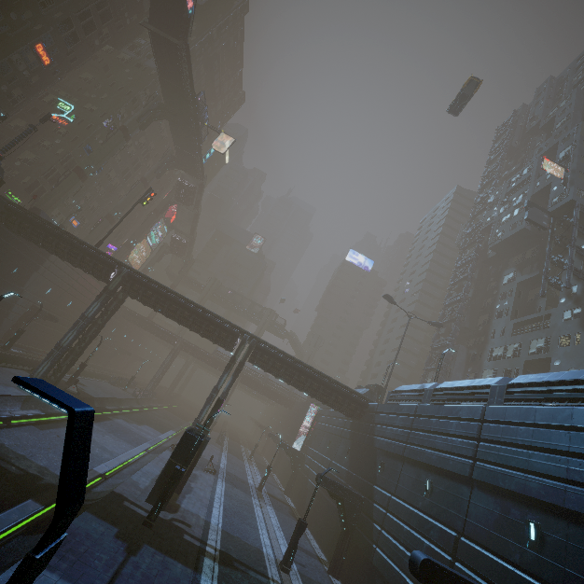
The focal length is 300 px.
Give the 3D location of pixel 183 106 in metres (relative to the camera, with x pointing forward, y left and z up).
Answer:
(44.01, 16.07, 27.32)

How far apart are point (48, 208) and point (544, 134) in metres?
79.2

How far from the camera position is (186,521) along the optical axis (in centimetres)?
1584

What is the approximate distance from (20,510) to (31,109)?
52.9 meters

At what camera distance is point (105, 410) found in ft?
102

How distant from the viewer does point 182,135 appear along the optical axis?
162ft

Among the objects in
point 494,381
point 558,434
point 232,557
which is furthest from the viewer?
point 494,381

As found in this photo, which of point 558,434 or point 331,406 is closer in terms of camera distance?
point 558,434

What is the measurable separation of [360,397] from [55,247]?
106 feet

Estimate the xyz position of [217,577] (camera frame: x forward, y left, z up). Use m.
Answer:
(12.46, 3.11, -11.97)

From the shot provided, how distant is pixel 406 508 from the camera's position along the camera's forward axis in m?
16.8

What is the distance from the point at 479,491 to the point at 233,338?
69.1 feet

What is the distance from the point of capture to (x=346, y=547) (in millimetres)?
19779

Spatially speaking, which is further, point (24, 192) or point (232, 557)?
point (24, 192)

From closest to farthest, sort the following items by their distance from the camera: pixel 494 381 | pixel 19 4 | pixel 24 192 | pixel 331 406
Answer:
pixel 494 381 < pixel 331 406 < pixel 19 4 < pixel 24 192

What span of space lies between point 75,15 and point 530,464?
56465 mm

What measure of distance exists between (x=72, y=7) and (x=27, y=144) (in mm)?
18020

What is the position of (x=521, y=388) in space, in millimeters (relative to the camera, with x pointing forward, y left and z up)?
(14556, -11152, -4694)

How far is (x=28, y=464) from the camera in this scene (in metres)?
15.3

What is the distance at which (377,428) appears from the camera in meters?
24.5

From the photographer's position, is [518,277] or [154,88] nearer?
[518,277]

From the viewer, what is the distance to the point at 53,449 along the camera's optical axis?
18.4 metres

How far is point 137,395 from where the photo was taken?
152 ft
